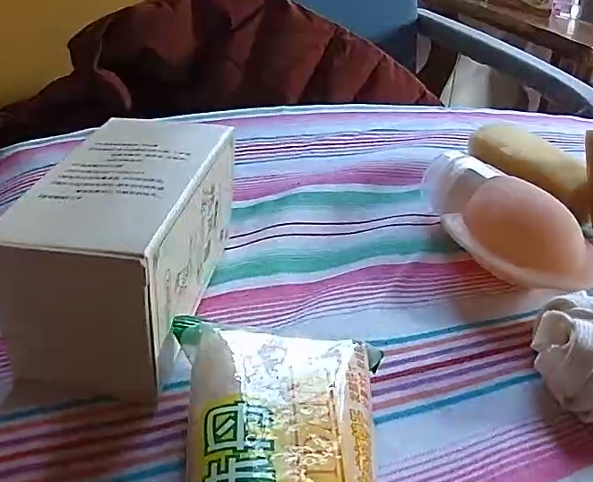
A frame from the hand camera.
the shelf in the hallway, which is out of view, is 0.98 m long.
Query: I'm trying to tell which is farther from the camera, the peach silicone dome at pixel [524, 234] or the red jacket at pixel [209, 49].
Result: the red jacket
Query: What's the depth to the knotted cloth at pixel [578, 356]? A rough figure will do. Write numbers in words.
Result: sixteen centimetres
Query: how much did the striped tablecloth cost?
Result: i can't tell what the tablecloth cost from the photo.
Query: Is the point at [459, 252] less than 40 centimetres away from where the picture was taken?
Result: yes
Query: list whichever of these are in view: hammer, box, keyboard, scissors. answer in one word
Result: box
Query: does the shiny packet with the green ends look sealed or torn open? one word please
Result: sealed
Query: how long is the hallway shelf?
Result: the hallway shelf is 0.98 m long.
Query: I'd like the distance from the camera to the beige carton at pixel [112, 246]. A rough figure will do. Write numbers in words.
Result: thirteen centimetres
